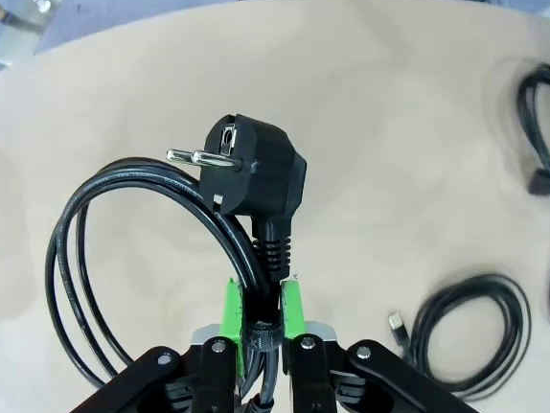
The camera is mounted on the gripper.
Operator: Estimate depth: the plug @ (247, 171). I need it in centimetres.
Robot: The depth is 12.6 centimetres.
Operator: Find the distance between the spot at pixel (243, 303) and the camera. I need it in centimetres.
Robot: The camera is 13.6 centimetres from the spot at pixel (243, 303).
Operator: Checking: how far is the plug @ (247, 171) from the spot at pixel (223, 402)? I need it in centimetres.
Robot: ~7.9 centimetres
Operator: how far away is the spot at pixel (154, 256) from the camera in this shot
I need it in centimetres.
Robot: It's roughly 32.2 centimetres from the lens.
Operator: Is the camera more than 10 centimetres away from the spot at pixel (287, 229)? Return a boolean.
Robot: true
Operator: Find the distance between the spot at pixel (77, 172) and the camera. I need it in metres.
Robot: Somewhere near 0.316 metres.
